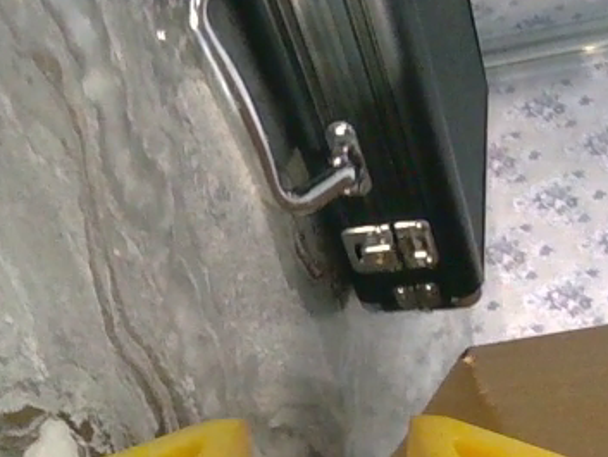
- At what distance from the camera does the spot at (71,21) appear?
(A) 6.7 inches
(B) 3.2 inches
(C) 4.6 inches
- A
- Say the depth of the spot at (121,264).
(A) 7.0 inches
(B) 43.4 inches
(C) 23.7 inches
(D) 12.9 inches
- A
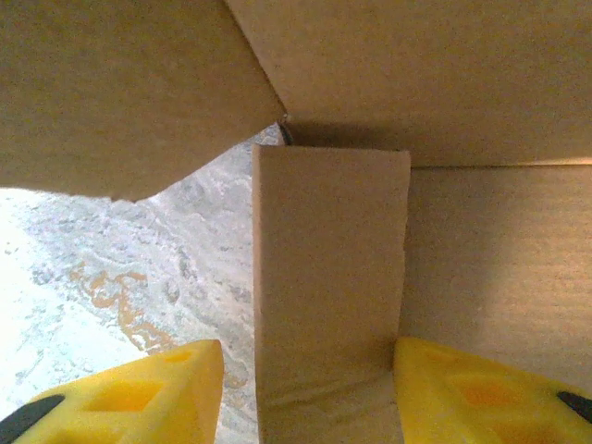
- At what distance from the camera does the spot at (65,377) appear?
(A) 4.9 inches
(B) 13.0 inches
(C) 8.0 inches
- A
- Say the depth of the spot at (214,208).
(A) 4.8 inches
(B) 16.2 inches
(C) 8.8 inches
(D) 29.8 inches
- A
